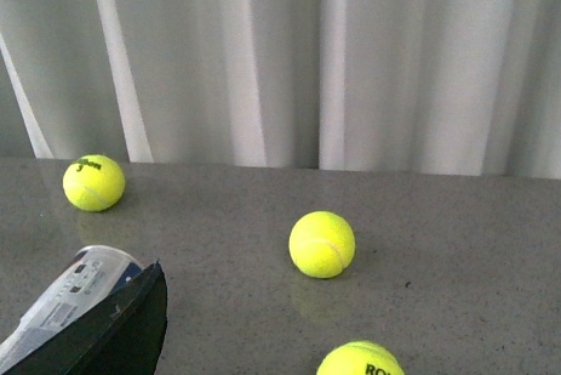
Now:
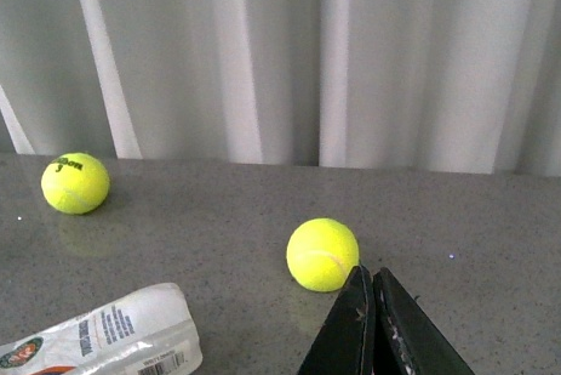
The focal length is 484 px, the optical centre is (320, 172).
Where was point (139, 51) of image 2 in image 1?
[153, 61]
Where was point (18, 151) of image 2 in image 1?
[38, 155]
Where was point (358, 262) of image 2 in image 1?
[354, 252]
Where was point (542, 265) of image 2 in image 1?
[524, 256]
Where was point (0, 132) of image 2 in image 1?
[20, 138]
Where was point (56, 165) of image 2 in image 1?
[77, 165]
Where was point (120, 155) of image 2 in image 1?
[133, 160]
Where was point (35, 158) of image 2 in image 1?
[54, 162]
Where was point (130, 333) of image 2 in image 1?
hidden
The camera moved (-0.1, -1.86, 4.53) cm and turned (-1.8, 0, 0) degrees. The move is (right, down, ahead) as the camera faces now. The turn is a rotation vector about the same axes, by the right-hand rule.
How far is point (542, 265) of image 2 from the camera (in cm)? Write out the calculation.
Same point in image 1: (524, 256)
Lens distortion: small
Corrected for the turn = (524, 256) rotated by (1.8, 0, 0) degrees = (523, 240)
Disparity in y = 240 − 265 = -25 px
Pixels from centre = 240 − 172 = 68 px
Depth = (focal length × move down − pixels from centre × move ahead) ÷ disparity = (484 × (-1.86) − 68 × 4.53) ÷ (-25) = (-900.24 − 308.04) ÷ (-25) = -1208.28 ÷ (-25) = 48.3 cm
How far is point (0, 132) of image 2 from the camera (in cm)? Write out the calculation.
Same point in image 1: (20, 138)
Lens distortion: small
Corrected for the turn = (20, 138) rotated by (1.8, 0, 0) degrees = (19, 123)
Disparity in x = 19 − 0 = 19 px
Pixels from centre = 19 − 320 = -301 px
Depth = (focal length × move right − pixels from centre × move ahead) ÷ disparity = (484 × (-0.1) − (-301) × 4.53) ÷ 19 = (-48.4 − (-1363.53)) ÷ 19 = 1315.13 ÷ 19 = 69.2 cm
